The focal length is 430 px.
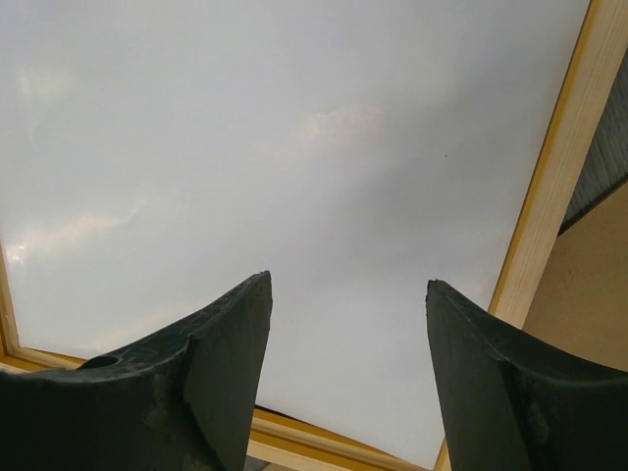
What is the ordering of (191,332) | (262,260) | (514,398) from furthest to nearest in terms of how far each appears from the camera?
(262,260)
(191,332)
(514,398)

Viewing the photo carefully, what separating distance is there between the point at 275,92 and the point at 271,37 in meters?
0.025

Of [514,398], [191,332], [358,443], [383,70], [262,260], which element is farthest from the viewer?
[358,443]

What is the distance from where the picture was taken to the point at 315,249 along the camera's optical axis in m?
0.237

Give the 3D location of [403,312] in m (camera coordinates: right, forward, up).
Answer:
(0.051, 0.235, -0.043)

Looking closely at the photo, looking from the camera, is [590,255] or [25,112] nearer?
[590,255]

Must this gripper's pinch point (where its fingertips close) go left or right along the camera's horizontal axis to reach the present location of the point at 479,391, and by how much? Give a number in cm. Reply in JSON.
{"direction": "right", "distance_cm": 2.2}

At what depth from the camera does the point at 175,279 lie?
0.272 meters

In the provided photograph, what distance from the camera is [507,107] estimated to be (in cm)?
18.3

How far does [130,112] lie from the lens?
9.39 inches

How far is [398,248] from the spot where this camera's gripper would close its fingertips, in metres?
0.081

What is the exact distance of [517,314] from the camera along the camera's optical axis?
214mm

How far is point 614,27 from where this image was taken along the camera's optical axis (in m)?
0.154

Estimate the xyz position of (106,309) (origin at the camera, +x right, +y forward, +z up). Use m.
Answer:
(-0.139, 0.298, -0.050)

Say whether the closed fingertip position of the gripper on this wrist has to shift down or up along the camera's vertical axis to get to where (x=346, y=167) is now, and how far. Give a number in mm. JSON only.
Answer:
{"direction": "up", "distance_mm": 52}

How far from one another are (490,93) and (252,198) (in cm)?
13.1

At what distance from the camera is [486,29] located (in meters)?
0.176

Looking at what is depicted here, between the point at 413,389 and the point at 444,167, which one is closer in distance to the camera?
the point at 444,167

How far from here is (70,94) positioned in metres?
0.245

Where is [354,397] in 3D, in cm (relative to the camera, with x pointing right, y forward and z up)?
(2.6, 26.7, -10.3)

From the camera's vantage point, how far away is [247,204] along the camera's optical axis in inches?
9.40

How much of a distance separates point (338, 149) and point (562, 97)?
4.07 inches

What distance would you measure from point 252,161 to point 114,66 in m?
0.087

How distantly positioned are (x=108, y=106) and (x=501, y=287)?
232mm

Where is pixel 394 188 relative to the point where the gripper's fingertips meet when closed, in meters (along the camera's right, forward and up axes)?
(0.030, 0.063, 0.041)

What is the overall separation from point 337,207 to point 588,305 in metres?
0.139

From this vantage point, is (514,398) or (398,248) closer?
(514,398)
